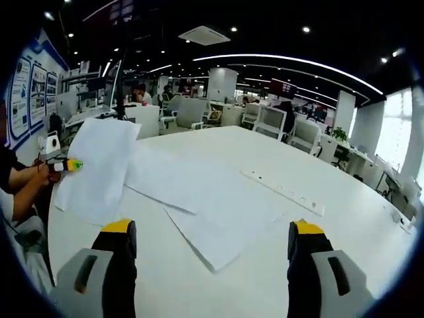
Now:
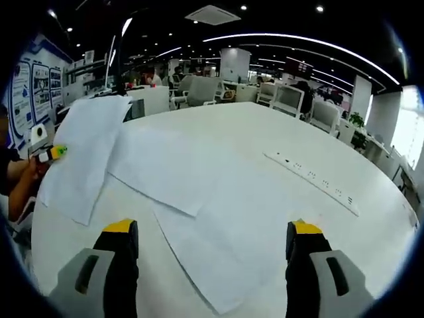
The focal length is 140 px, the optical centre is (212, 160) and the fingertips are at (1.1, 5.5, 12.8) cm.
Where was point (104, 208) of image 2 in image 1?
[122, 213]
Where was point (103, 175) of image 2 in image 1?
[121, 188]
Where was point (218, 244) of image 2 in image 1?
[216, 236]
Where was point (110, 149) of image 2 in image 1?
[126, 167]
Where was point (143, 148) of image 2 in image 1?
[150, 167]
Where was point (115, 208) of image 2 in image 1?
[133, 213]
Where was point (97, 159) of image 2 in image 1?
[114, 175]
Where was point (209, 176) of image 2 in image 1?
[204, 188]
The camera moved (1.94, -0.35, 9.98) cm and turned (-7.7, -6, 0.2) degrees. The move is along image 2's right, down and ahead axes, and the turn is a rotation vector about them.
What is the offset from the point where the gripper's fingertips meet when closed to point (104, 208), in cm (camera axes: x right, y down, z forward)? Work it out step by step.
Match in image 1: (122, 213)
Lens distortion: too large to triangulate
Depth ~ 15.6 cm
Right of the camera ~ -16.4 cm
Down from the camera ~ 7.3 cm
From the fingertips = (right, down, depth) - fingertips = (-16.4, 7.3, 15.6) - (1.1, 5.5, 12.8) = (-17.5, 1.8, 2.8) cm
If I closed now, would that point be between the fingertips? no
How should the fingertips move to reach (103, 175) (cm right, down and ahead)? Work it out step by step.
Match in image 1: (121, 188)
Lens distortion: too large to triangulate
Depth ~ 19.9 cm
Right of the camera ~ -20.0 cm
Down from the camera ~ 2.7 cm
From the fingertips = (right, down, depth) - fingertips = (-20.0, 2.7, 19.9) - (1.1, 5.5, 12.8) = (-21.1, -2.8, 7.1) cm
If I closed now, would that point be between the fingertips? no
